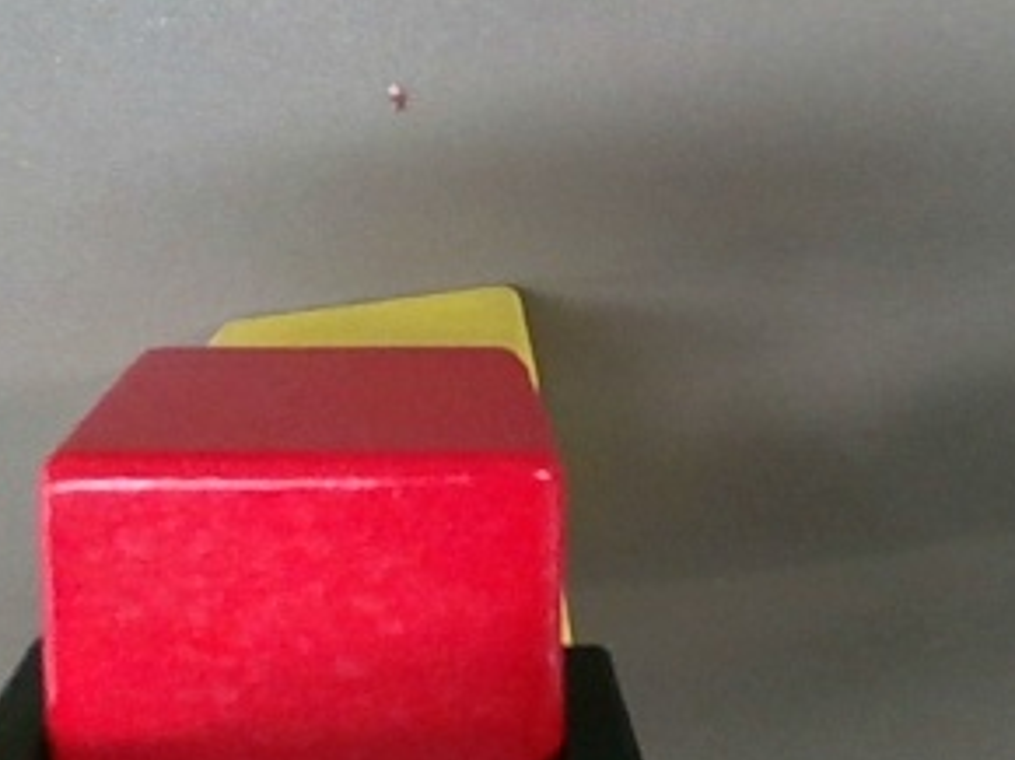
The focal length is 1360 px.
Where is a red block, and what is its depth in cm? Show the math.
Pixel: (302, 544)
Endpoints: (47, 642), (558, 642)
Size in the image = 558 - 47 = 511 px
Physical size ≈ 4.9 cm
Depth = focal length × physical size / size in the image = 1360 × 4.9 / 511 = 13.0 cm
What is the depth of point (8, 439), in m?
0.230
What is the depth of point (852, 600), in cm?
22.9
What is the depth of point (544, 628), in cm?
12.9
